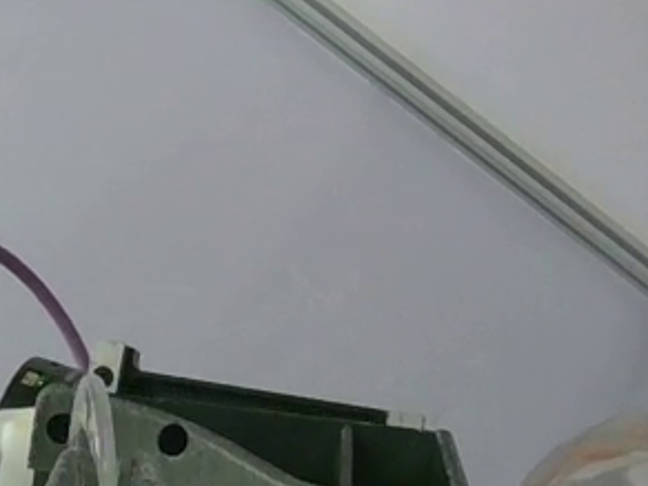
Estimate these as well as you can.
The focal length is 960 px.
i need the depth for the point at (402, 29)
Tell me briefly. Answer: Maybe 1039 millimeters.
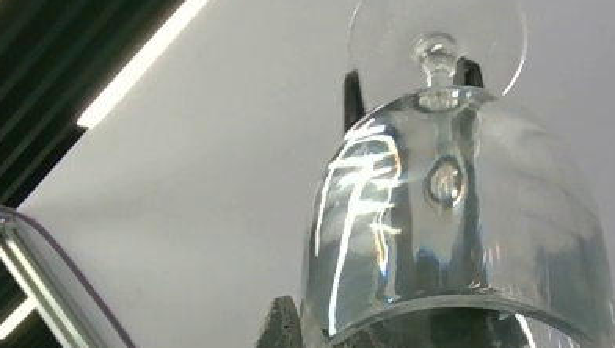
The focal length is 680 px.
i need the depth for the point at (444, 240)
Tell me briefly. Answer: Maybe 124 millimeters.
